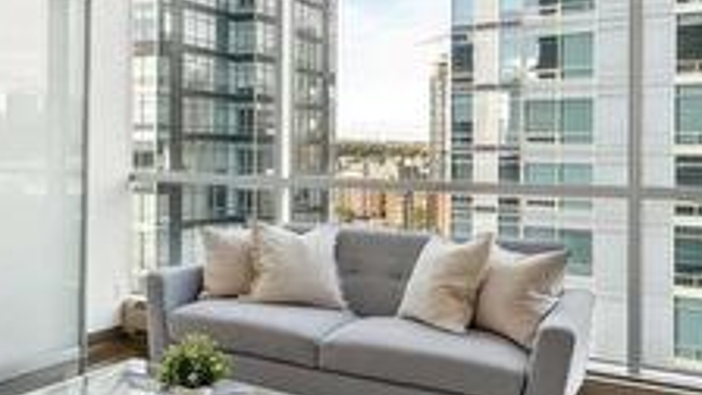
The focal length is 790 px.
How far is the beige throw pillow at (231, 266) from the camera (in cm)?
378.5
